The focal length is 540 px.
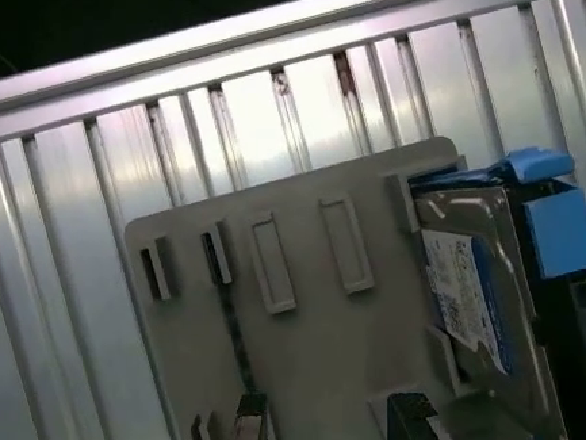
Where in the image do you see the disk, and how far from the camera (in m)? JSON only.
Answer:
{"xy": [475, 286], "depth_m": 0.226}

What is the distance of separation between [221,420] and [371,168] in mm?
176

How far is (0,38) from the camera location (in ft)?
3.74

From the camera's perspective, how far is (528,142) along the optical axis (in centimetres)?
33.1

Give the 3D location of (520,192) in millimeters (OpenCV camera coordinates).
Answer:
(74, -9, 174)

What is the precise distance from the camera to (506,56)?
12.95 inches

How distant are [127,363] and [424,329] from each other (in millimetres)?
182

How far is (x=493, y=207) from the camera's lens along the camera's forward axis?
18.8 cm

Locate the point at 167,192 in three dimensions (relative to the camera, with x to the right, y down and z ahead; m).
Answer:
(-0.077, -0.017, 0.329)

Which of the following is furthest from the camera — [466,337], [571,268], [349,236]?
[349,236]

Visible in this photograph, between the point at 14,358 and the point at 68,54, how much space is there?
3.186 ft

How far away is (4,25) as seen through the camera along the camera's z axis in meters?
1.14

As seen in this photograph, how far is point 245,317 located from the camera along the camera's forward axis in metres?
0.32

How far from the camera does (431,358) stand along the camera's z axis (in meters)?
0.32

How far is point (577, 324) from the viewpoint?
7.00 inches

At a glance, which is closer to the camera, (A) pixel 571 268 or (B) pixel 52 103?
(A) pixel 571 268

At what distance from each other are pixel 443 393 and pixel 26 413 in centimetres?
25.6

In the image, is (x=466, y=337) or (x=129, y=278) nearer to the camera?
(x=466, y=337)
